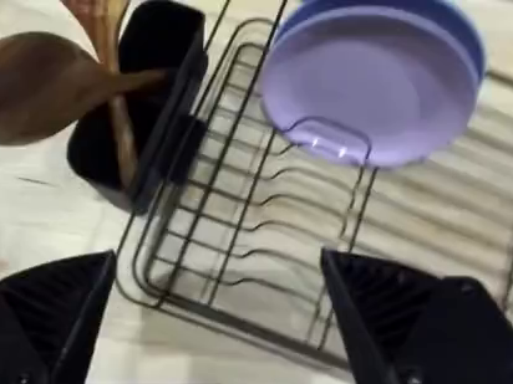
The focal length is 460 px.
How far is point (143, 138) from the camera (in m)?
0.410
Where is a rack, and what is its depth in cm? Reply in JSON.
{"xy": [486, 213], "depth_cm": 47.6}
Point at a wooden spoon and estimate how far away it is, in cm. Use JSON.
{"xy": [31, 82], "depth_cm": 22.9}
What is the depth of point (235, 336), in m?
0.430
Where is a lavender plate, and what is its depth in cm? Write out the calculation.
Location: (370, 82)
Edges: (262, 77), (476, 94)
Span in pixels = sqrt((476 - 262)^2 + (94 - 77)^2) = 215 px
True span: about 17.3 cm
Depth = focal length * true span / span in pixels = 460 * 17.3 / 215 = 37.0 cm
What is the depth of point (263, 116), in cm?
47.4
